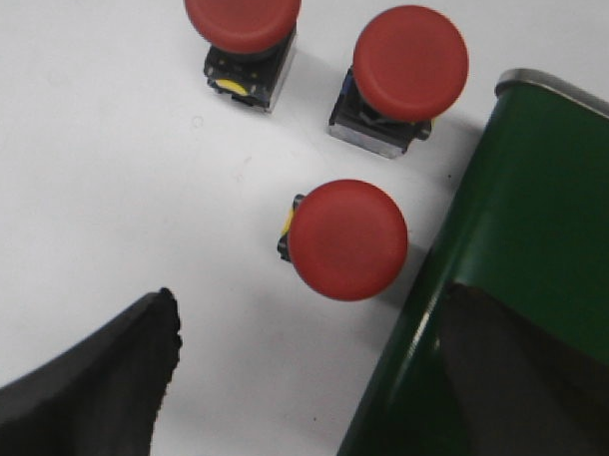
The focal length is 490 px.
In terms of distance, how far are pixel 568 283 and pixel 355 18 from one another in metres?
0.154

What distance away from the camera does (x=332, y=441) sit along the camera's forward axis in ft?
0.734

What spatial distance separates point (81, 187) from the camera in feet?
0.737

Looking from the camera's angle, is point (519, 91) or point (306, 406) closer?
point (519, 91)

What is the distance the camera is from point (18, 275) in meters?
0.221

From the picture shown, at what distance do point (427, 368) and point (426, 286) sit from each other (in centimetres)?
2.6

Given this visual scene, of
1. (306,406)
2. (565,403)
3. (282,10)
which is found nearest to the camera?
(565,403)

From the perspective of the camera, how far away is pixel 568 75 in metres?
0.238

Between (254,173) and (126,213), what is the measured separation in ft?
0.199

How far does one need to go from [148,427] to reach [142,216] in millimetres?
134

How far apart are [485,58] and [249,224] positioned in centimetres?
14.1

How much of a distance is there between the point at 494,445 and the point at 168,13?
22.2 centimetres

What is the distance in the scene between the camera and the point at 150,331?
108 mm

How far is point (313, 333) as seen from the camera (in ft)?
0.742

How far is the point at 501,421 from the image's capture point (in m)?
0.092

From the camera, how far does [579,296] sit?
0.531 feet

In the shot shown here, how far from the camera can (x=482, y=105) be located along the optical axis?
0.774ft

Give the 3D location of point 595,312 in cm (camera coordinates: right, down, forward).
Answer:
(9.5, 2.8, 16.2)

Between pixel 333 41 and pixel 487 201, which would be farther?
pixel 333 41

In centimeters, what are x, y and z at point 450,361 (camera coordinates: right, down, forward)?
(3.5, 3.2, 12.0)

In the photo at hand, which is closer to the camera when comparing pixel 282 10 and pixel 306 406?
pixel 282 10

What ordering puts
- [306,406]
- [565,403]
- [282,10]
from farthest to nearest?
[306,406] → [282,10] → [565,403]

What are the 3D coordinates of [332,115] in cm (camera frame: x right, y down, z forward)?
(1.3, -5.0, 21.4)
